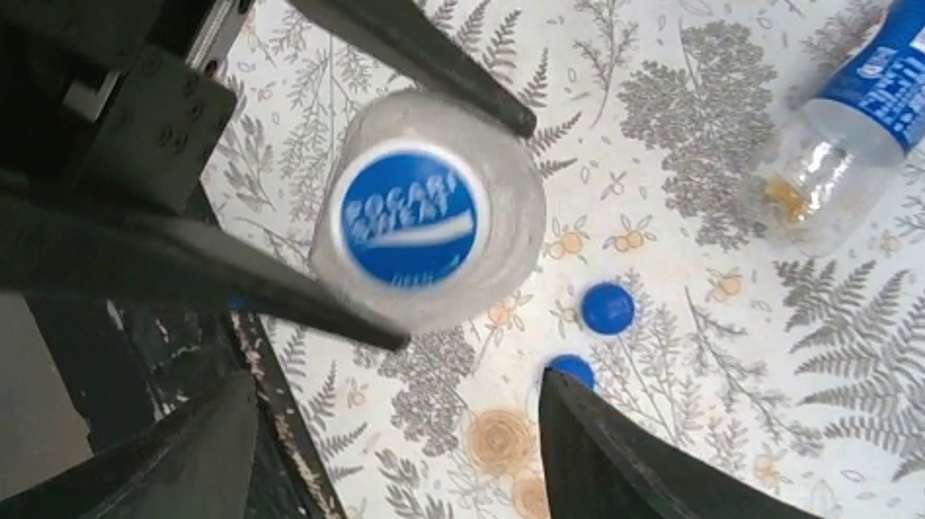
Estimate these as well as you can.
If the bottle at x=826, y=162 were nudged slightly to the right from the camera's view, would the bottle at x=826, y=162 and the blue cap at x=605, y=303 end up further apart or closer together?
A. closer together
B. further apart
B
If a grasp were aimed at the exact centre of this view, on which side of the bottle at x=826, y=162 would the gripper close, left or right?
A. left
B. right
A
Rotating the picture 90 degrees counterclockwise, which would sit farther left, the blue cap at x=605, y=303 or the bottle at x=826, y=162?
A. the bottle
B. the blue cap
A
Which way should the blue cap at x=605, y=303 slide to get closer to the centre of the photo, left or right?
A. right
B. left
B
